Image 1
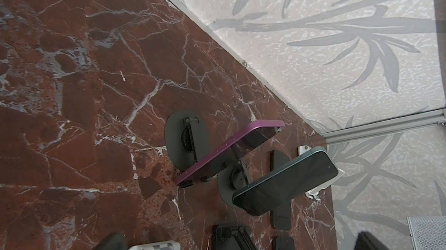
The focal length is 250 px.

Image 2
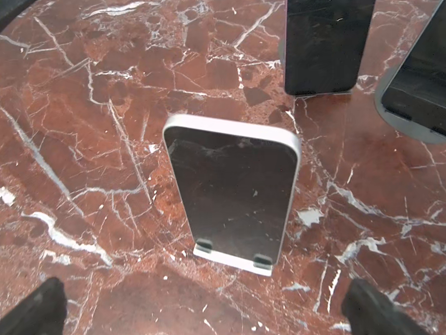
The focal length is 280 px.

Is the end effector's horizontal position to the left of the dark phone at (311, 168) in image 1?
Yes.
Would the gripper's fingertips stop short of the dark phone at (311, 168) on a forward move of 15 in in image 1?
No.
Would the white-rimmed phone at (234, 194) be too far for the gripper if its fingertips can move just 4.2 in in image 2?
No.
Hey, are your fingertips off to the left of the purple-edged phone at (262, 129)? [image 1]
Yes.
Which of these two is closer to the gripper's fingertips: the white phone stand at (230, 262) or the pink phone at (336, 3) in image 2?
The white phone stand.
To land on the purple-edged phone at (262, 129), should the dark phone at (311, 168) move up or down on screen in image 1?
Up.
